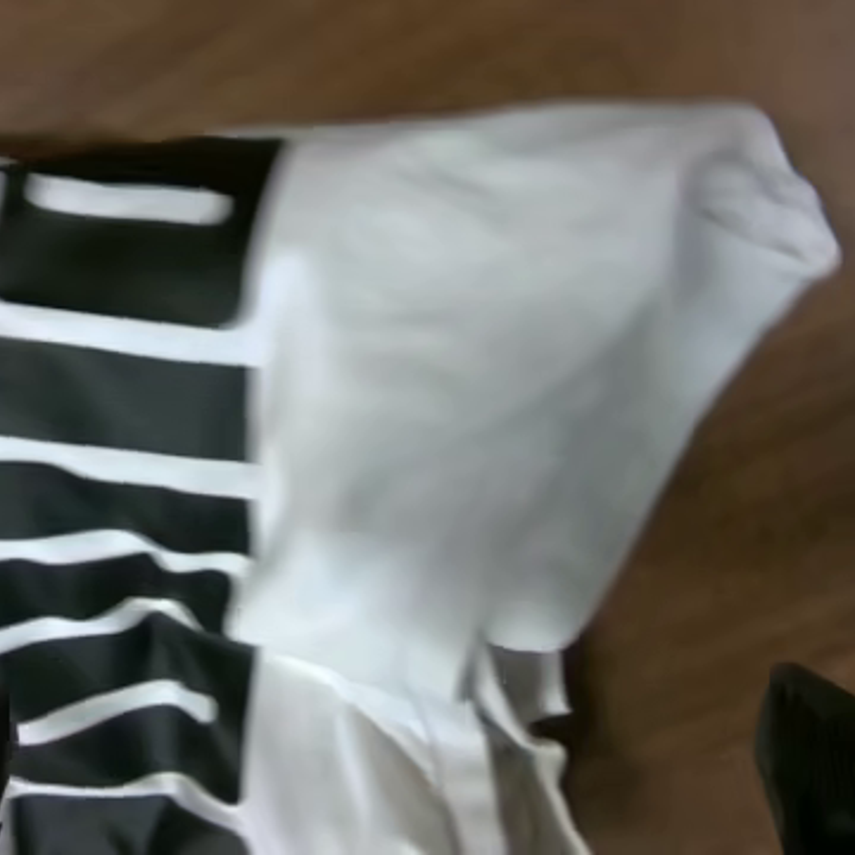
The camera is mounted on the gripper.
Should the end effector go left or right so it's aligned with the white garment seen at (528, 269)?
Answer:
Looks like right.
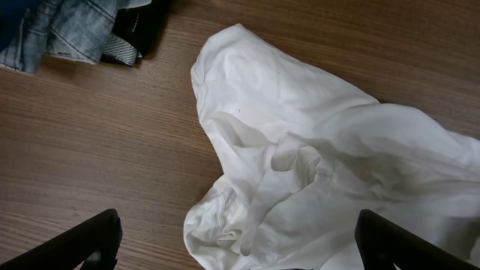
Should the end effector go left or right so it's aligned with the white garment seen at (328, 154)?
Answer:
Looks like right.
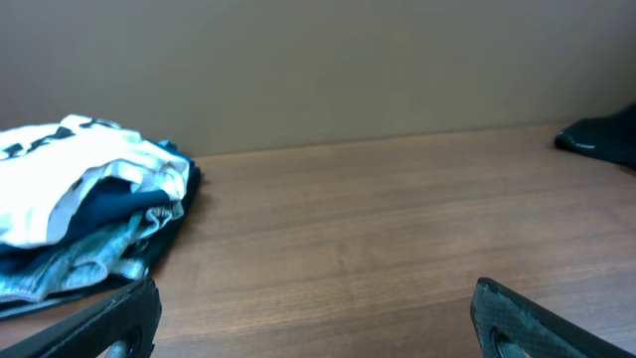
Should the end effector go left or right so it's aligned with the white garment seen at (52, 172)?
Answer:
Looks like left.
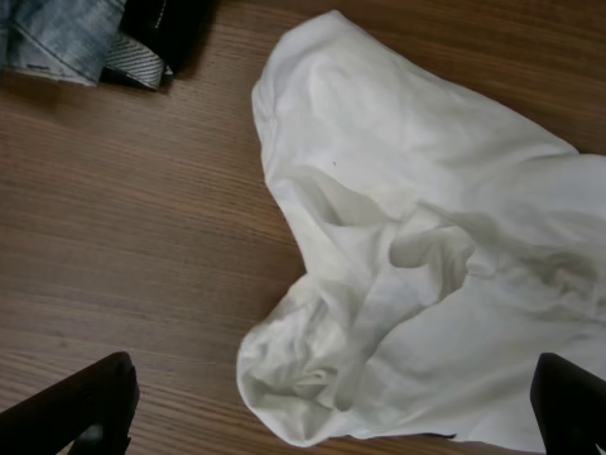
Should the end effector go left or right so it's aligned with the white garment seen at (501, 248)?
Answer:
Looks like right.
